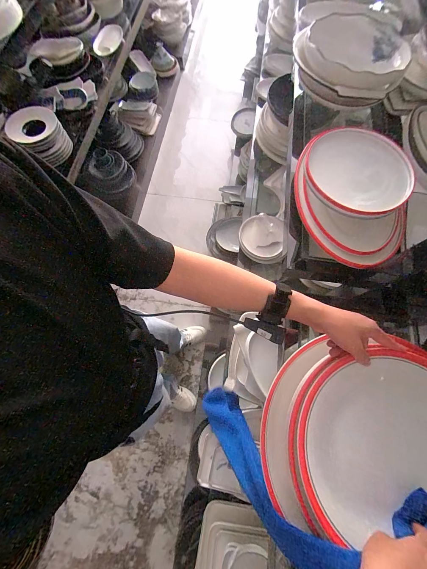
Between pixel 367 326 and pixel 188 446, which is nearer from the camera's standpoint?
pixel 367 326

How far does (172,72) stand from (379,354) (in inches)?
109.72

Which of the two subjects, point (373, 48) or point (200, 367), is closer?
point (373, 48)

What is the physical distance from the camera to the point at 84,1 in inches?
54.08

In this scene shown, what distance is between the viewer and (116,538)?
1.17 m

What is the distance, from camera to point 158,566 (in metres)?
1.13

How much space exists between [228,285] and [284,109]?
94.9cm

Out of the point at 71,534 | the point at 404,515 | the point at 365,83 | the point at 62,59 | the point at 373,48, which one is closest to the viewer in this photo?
the point at 404,515

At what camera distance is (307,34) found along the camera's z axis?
2.137 feet

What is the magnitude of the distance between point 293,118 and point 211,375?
1.17 m

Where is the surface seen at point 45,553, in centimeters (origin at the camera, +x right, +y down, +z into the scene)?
(-77.8, 125.0, 110.5)

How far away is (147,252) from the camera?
0.33 m

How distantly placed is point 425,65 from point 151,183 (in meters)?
1.66

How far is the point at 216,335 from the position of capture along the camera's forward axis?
57.55 inches

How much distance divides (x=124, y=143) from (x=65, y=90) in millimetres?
597

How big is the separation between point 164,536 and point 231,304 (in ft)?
4.74

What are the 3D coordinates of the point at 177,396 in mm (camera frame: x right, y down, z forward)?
(-193, 597, 1267)

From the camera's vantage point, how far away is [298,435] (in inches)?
15.83

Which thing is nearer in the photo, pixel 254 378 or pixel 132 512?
pixel 254 378

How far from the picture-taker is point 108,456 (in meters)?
1.27

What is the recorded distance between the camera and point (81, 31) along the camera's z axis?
1437mm

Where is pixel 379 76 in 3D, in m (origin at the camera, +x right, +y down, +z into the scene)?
(0.410, -0.513, 0.587)

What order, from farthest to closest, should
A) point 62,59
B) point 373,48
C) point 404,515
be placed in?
point 62,59 → point 373,48 → point 404,515
